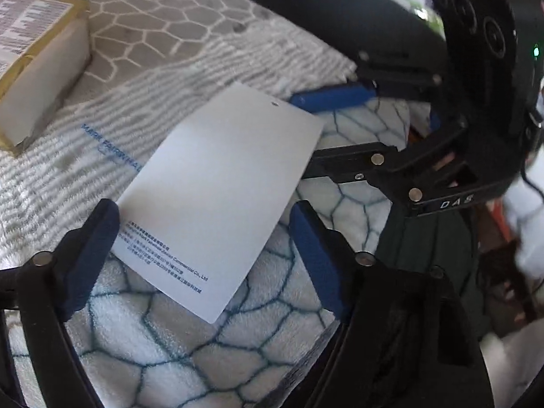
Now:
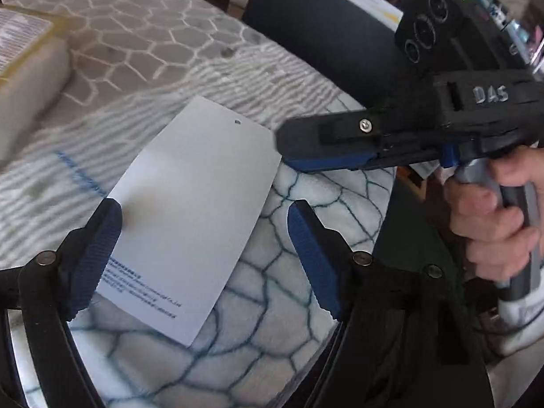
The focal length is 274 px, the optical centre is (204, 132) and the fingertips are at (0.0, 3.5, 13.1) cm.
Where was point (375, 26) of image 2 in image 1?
[382, 1]
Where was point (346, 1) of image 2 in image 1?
out of view
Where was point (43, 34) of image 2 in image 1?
[65, 15]
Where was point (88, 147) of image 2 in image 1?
[113, 120]
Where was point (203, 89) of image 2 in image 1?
[219, 62]
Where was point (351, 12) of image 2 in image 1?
out of view
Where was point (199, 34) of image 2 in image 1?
[210, 12]
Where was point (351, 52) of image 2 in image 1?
[359, 26]
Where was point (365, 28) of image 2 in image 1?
[372, 3]
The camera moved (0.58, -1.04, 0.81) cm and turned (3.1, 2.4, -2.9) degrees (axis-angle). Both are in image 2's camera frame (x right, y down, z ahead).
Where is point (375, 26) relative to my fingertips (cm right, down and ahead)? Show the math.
Match in image 1: (382, 1)
Lens distortion: too large to triangulate
Depth by eye ≈ 23.9 cm
Right of the camera ≈ 18.6 cm
Down from the camera ≈ -11.6 cm
From the fingertips = (right, down, depth) - fingertips = (18.6, -11.6, 23.9) - (0.0, 3.5, 13.1) = (18.6, -15.1, 10.8) cm
Would the fingertips close on that exact spot? no
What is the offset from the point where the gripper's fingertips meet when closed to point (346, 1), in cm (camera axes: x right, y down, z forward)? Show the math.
Match in image 1: out of view, so can't triangulate
Depth by eye ≈ 25.0 cm
Right of the camera ≈ 15.8 cm
Down from the camera ≈ -14.6 cm
From the fingertips = (right, down, depth) - fingertips = (15.8, -14.6, 25.0) - (0.0, 3.5, 13.1) = (15.8, -18.1, 11.9) cm
Would the fingertips close on that exact spot? no
